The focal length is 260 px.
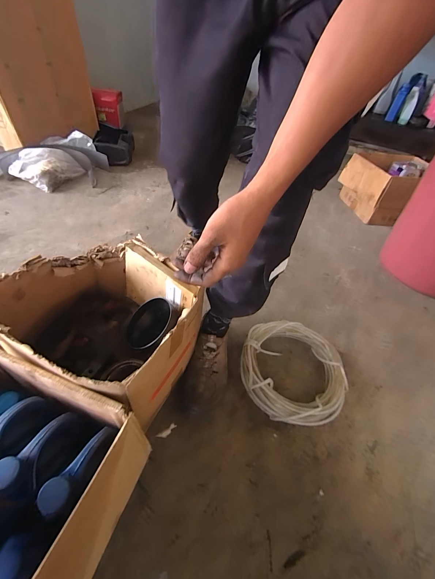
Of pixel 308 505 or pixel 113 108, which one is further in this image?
pixel 113 108

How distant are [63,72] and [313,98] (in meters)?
1.891

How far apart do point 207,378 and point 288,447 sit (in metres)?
0.257

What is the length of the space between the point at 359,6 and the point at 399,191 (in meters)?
1.471

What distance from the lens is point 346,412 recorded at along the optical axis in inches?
28.11

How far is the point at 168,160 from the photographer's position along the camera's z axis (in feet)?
1.801

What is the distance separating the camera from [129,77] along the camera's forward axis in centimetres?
214.1

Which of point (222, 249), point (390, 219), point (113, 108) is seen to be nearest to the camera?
point (222, 249)

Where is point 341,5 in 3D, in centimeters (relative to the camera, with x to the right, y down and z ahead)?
(12.5, -28.7, 26.3)

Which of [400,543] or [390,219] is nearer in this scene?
[400,543]

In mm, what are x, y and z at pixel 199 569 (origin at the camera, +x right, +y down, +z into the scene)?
(-33, 513, 477)

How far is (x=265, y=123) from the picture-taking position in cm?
37.6

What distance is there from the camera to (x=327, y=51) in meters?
0.266

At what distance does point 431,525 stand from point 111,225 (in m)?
1.419

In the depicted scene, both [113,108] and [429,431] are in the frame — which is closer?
[429,431]

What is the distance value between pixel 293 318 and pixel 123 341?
1.842ft

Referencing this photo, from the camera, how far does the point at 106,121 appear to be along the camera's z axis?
185.7 centimetres

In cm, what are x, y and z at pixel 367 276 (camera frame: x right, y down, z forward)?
(65.9, -5.9, 114.5)

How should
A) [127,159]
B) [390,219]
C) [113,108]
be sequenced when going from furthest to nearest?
1. [113,108]
2. [127,159]
3. [390,219]

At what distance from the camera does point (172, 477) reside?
558mm

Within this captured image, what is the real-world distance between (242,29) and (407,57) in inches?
8.30

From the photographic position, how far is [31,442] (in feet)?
1.308

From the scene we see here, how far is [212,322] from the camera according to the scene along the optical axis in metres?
0.654
